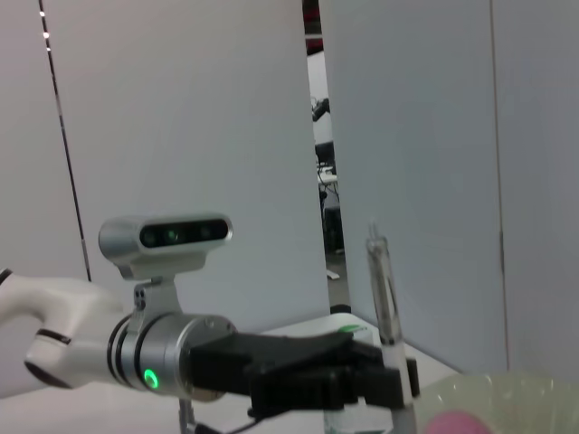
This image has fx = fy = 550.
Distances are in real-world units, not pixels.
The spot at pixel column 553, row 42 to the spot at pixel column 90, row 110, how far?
Around 60.8 centimetres.

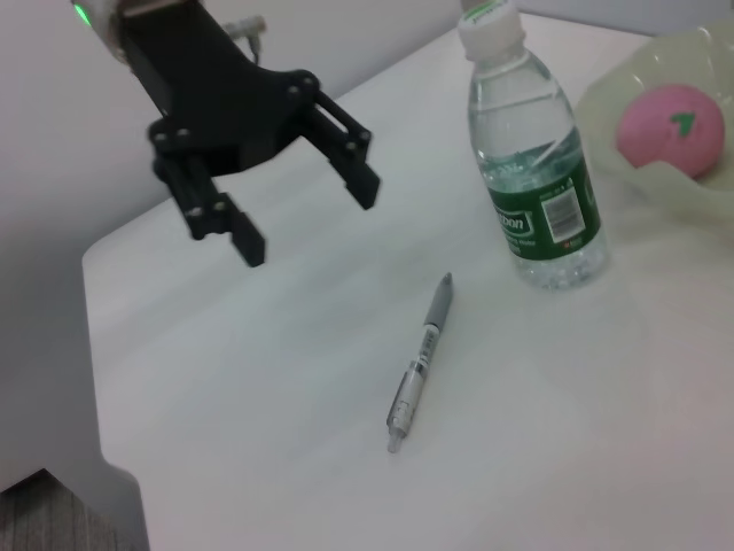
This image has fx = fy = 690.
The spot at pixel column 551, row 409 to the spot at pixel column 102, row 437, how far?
Around 34.0 centimetres.

